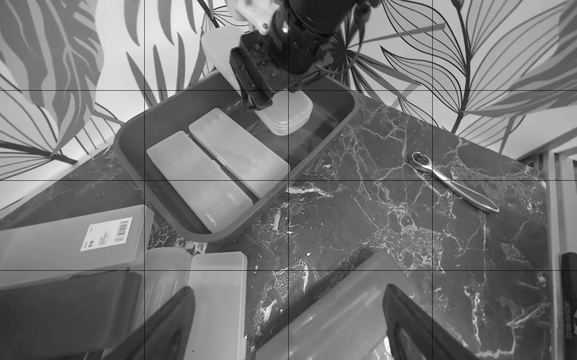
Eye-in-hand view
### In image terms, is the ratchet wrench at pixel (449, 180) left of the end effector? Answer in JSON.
{"answer": false}

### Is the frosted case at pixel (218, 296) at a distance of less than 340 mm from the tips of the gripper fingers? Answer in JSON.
{"answer": true}

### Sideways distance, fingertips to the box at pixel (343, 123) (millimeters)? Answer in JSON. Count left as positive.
{"left_mm": -90}

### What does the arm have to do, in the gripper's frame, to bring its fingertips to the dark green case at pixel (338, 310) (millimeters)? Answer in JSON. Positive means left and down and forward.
{"left_mm": -58, "down_mm": 149, "forward_mm": 83}

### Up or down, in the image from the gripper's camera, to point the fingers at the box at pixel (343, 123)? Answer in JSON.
{"answer": "up"}

